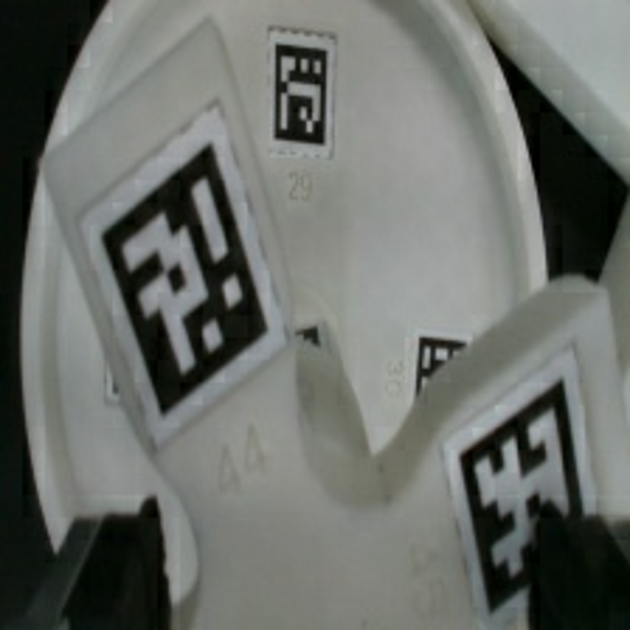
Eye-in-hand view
[request] How much distance separates the camera from the spot at x=347, y=296? Give it in centimetres.
[reply] 18.2 cm
[request] Calculate the distance from the spot at x=482, y=288 to the spot at x=237, y=479. Give it in centimetres.
[reply] 13.5 cm
[request] What's the distance from my viewpoint to the spot at x=237, y=479? Give it in centimetres.
[reply] 8.3 cm
[request] How far off is the spot at x=32, y=532 from whoever took this picture? Give it in centimetres.
[reply] 19.1 cm
[request] Depth of the spot at x=482, y=288 from the viewer? Give it in centimetres.
[reply] 18.6 cm
[request] distance camera the spot at x=389, y=530
Give it in centimetres.
[reply] 8.6 cm
